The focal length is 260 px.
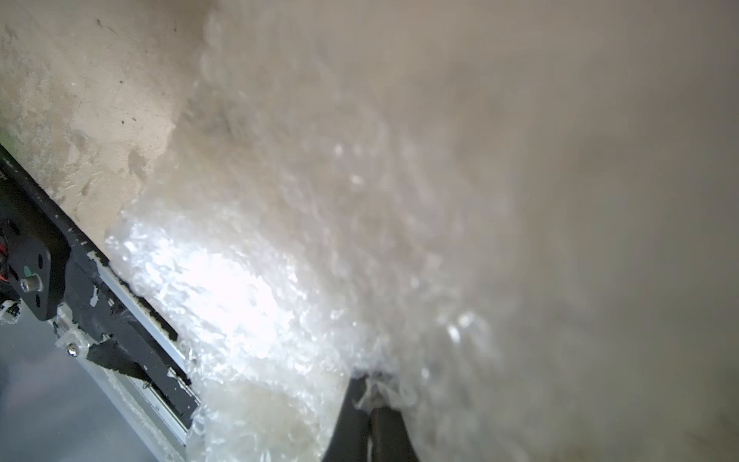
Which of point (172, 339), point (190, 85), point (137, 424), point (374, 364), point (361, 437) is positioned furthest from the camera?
point (137, 424)

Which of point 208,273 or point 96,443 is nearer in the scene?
point 208,273

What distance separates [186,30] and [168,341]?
14.9 cm

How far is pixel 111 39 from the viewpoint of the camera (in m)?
0.121

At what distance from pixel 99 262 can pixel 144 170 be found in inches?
3.15

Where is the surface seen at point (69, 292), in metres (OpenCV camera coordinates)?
(-0.204, 0.040, 0.177)

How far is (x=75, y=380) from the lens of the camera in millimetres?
193

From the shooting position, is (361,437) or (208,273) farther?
(208,273)

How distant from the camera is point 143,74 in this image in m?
0.118

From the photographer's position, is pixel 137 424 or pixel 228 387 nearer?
pixel 228 387

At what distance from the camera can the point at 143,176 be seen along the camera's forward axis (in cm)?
12.9

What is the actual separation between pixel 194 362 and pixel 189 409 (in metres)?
0.064

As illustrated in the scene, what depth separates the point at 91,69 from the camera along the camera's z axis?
0.429ft

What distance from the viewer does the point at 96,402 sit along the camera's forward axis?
0.188 metres

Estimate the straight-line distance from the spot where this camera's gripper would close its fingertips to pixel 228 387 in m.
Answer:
0.068

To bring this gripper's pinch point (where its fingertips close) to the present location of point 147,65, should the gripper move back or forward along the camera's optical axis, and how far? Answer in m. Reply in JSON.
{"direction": "forward", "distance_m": 0.021}

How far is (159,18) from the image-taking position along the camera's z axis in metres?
0.109

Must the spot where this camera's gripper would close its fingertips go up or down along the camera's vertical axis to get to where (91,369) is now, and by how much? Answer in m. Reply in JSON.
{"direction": "down", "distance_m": 0.040}

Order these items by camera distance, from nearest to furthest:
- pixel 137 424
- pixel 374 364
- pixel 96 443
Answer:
pixel 374 364, pixel 137 424, pixel 96 443

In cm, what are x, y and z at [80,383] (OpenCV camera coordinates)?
(-21.2, 10.5, 19.1)

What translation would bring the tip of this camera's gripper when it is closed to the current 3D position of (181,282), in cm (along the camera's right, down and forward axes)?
(-8.0, -3.0, 1.5)

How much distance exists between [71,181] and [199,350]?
13.6 centimetres

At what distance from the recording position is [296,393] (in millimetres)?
107

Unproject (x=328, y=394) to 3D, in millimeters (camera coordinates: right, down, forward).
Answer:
(-14, 58, 98)

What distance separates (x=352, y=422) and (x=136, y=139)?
15.3cm

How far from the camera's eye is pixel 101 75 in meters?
0.129

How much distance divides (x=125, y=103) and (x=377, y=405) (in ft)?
0.549
